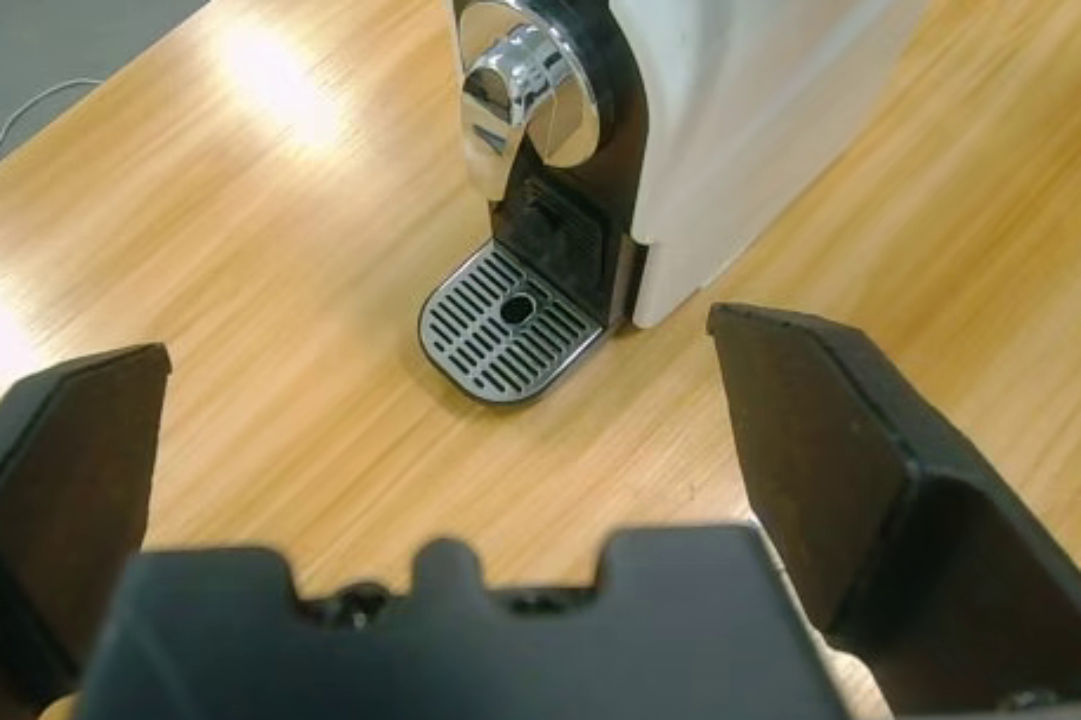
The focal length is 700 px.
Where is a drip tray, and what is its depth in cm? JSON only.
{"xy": [499, 326], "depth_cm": 37.2}
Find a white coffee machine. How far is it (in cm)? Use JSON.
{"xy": [666, 79], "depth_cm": 21.1}
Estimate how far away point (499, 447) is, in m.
0.375
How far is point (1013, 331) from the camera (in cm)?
35.6
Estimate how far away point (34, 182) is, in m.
0.492
